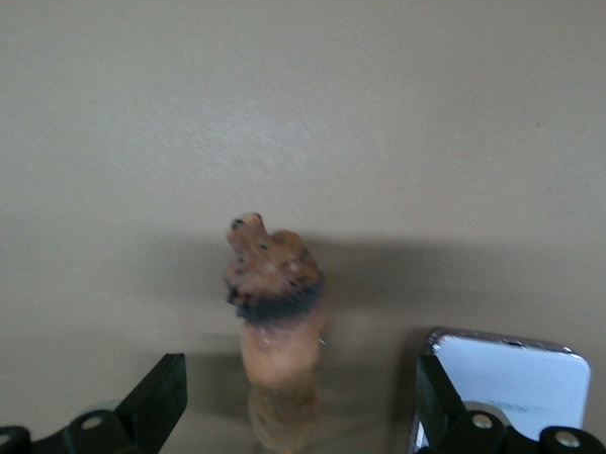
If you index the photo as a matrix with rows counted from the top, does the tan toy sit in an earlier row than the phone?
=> yes
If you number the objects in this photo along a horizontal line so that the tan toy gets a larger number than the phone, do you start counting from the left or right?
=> right
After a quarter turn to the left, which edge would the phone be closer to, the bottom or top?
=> top
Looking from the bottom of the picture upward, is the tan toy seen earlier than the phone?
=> no
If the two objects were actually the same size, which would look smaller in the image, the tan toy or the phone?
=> the phone
